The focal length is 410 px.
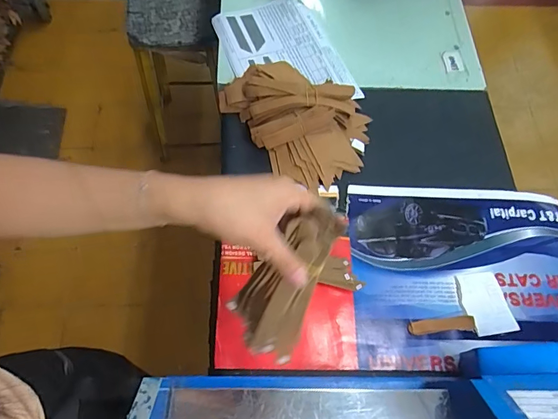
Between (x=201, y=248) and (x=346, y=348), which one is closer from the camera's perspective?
(x=346, y=348)

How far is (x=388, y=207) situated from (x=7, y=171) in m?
0.534

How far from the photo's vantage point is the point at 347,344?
60.0 centimetres

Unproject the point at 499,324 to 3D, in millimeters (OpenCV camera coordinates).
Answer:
(327, 170, 615)

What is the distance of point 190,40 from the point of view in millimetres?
1085

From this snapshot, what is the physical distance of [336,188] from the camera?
0.696 m

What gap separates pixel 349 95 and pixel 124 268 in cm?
102.6

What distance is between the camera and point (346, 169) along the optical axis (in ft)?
2.317

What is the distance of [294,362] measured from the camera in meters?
0.590

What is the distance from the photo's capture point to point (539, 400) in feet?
1.388

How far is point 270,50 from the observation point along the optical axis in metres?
0.815

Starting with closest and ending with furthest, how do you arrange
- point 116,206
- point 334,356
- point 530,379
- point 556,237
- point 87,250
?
1. point 116,206
2. point 530,379
3. point 334,356
4. point 556,237
5. point 87,250

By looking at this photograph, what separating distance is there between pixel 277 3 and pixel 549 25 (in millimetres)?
1676

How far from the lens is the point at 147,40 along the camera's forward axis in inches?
42.17

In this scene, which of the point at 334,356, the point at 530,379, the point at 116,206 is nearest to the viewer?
the point at 116,206

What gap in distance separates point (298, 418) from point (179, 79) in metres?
1.396

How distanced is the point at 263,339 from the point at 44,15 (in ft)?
6.152

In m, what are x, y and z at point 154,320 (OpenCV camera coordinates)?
(-0.417, 0.372, 1.393)

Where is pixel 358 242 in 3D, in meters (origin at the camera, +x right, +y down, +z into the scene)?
(0.128, 0.052, 0.662)

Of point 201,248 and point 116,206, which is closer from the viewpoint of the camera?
point 116,206

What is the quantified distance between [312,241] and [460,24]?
76.9 cm

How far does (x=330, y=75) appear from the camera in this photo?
80.1 centimetres

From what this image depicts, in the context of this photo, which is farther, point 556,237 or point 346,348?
point 556,237
